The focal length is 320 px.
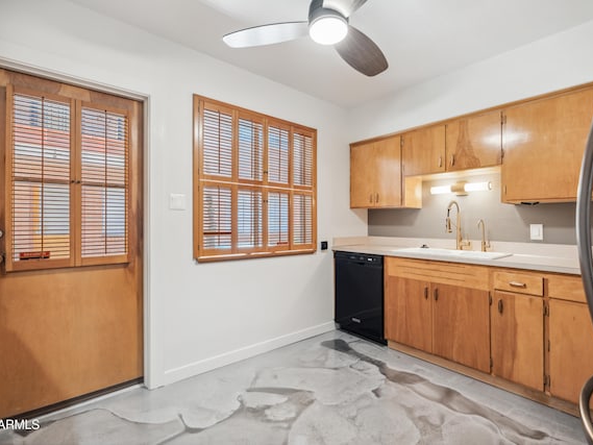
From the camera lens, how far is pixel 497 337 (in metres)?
2.28

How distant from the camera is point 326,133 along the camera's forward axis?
11.7ft

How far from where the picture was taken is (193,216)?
8.22 ft

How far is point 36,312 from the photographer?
1955 mm

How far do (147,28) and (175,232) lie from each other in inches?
57.4

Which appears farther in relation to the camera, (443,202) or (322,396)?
(443,202)

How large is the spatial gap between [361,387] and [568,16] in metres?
2.88

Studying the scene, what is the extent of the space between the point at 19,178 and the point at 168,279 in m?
1.08

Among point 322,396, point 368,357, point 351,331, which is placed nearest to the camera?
point 322,396

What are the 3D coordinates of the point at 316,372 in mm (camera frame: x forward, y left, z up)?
(2527, -158, -1193)

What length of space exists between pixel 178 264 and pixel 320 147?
1948 mm

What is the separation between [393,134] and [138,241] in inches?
103

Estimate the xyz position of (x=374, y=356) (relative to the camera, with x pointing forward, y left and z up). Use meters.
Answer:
(2.82, -0.70, -1.20)

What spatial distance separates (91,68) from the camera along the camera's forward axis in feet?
6.66

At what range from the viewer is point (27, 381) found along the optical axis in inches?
75.5

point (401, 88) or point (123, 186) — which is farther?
point (401, 88)

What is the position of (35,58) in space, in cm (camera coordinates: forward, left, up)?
(185, 151, 95)

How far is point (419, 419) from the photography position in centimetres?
192

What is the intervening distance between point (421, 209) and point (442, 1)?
6.54 feet

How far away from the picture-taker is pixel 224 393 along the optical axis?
2.23 metres

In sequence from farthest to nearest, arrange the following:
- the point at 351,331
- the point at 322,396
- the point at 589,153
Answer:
the point at 351,331 → the point at 322,396 → the point at 589,153

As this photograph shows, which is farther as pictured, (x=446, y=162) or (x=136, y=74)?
(x=446, y=162)

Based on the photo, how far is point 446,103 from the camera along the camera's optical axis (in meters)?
2.89
